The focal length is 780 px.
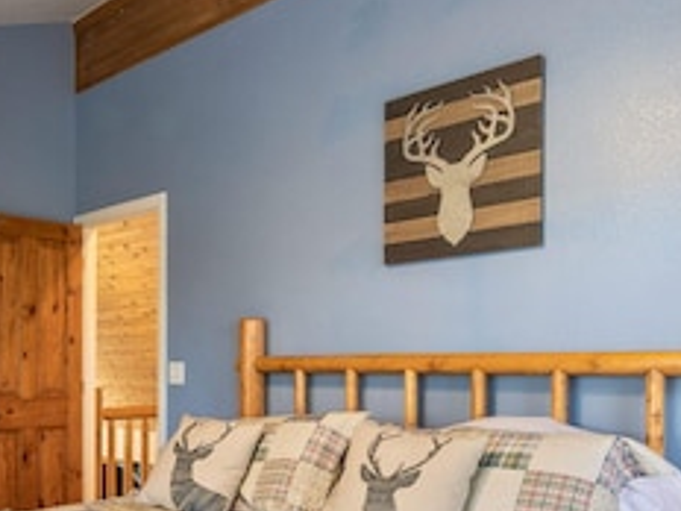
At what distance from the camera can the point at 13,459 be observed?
389 cm

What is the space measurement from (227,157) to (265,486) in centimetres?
176

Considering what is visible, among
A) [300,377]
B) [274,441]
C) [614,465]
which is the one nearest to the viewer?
[614,465]

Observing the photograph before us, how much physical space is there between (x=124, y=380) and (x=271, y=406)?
9.13ft

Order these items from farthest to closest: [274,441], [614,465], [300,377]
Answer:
[300,377], [274,441], [614,465]

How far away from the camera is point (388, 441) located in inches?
92.1

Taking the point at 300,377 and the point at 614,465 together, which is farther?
the point at 300,377

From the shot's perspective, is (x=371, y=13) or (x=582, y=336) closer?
(x=582, y=336)

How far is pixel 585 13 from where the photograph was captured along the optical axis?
2.80 metres

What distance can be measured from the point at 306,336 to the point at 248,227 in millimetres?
607

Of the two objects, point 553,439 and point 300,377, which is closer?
point 553,439

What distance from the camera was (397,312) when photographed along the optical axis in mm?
3077

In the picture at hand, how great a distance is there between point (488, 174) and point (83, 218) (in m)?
2.45

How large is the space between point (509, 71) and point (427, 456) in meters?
1.35

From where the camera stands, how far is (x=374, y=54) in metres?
3.26

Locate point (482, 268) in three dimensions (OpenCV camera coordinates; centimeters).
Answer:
(45, 6, 290)

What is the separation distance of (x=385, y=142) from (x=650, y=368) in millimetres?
1246

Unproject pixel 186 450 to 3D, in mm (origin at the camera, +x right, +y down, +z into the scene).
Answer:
(-551, 697, 2684)

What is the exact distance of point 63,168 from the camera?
4429 millimetres

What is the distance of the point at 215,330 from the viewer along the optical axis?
3671 millimetres

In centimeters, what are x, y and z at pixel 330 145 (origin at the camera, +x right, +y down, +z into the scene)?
(-8, -43, 335)

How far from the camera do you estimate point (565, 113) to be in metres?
2.80

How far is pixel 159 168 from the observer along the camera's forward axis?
4.02 m
